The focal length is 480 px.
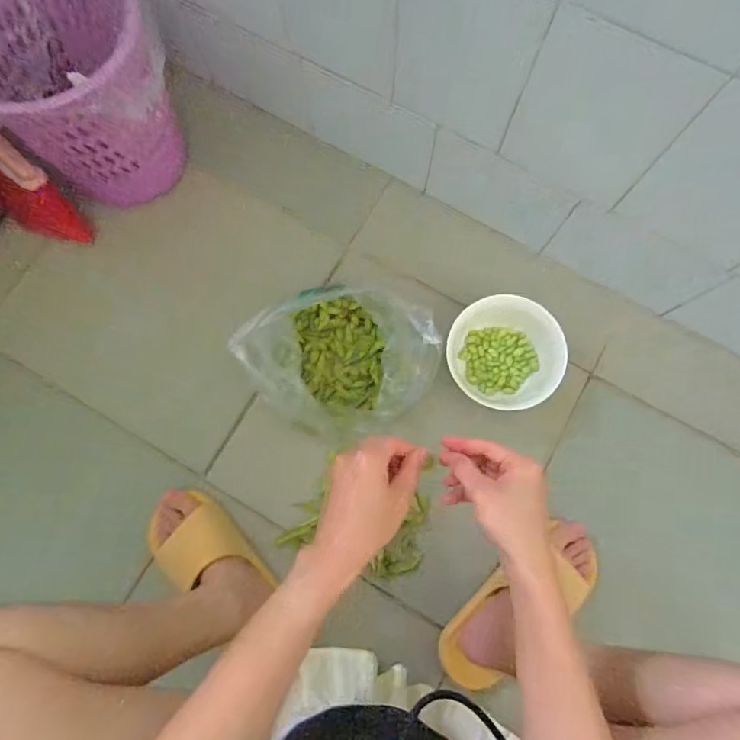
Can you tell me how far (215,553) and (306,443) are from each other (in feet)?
0.556

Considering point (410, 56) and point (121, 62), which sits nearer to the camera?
point (121, 62)

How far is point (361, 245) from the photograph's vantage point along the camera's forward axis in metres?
0.746

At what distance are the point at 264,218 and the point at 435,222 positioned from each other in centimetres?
28.1

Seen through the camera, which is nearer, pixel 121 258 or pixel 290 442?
pixel 290 442

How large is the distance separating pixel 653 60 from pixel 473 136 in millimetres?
215

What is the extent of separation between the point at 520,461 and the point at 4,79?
2.572ft

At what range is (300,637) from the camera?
32.8 cm

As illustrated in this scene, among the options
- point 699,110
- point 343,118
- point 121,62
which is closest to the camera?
point 699,110

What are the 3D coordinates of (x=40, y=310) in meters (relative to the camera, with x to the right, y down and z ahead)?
(-0.518, -0.094, 0.754)

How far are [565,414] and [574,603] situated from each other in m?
0.242

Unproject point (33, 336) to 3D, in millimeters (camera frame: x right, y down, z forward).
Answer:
(-531, -54, 756)

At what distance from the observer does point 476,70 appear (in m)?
0.594

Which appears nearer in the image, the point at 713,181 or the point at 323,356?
the point at 713,181

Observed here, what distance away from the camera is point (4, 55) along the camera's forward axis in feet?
2.017

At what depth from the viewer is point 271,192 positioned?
763 mm

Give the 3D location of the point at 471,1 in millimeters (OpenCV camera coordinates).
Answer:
(117, -426, 553)

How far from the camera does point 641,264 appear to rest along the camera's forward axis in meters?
0.592

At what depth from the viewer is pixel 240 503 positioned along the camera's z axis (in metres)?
0.640

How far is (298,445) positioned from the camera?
63.1 centimetres

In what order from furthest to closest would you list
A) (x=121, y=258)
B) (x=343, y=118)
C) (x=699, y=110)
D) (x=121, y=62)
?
(x=121, y=258) → (x=343, y=118) → (x=121, y=62) → (x=699, y=110)

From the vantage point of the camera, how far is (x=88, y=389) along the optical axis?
0.817 meters

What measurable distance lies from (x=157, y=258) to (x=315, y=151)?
320mm
